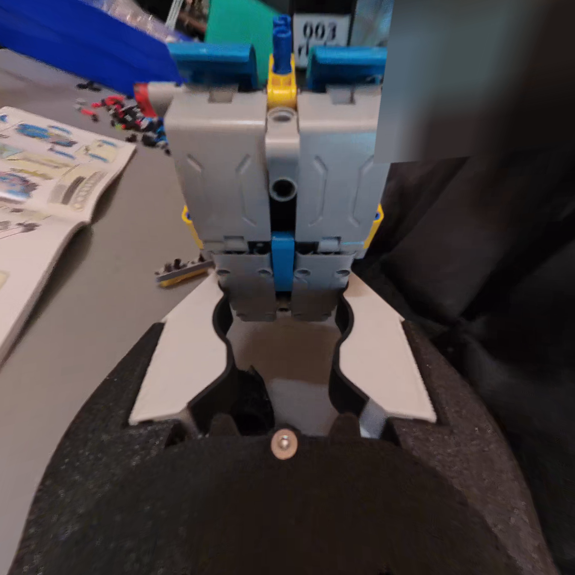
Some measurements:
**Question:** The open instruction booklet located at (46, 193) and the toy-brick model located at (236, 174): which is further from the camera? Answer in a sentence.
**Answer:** Comparing the toy-brick model located at (236, 174) and the open instruction booklet located at (46, 193), the more distant object is the open instruction booklet.

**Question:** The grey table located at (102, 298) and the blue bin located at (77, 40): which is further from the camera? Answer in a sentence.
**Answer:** Comparing the blue bin located at (77, 40) and the grey table located at (102, 298), the more distant object is the blue bin.

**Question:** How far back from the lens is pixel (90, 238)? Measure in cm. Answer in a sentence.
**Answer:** Looking through the camera, pixel (90, 238) is about 21 cm away.

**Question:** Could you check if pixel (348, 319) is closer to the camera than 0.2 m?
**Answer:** yes

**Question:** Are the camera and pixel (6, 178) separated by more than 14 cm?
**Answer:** yes

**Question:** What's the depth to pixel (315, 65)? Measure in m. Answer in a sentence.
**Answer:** The estimated depth of pixel (315, 65) from the camera is 0.06 m.

